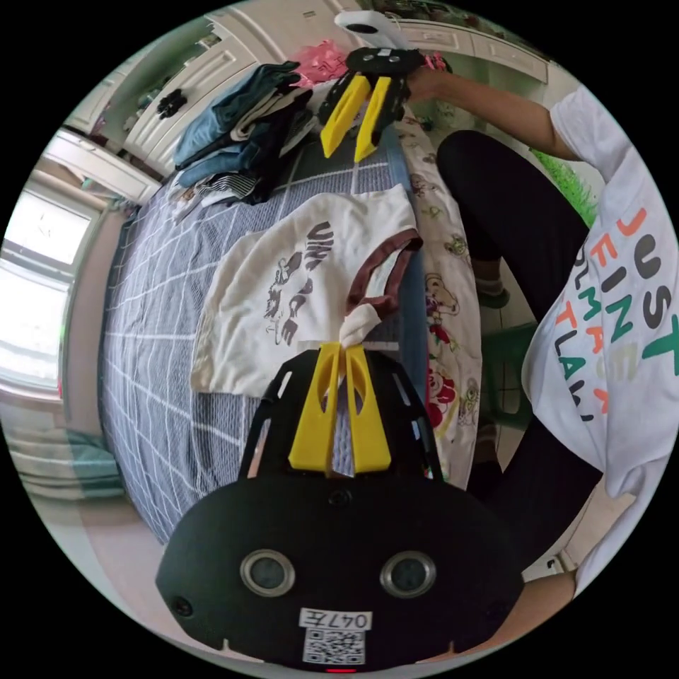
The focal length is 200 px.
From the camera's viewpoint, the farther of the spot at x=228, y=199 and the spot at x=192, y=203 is the spot at x=192, y=203.
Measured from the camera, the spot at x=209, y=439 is 31 centimeters away.
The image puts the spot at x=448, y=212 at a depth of 24 centimeters.
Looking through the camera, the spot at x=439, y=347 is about 22 centimeters away.
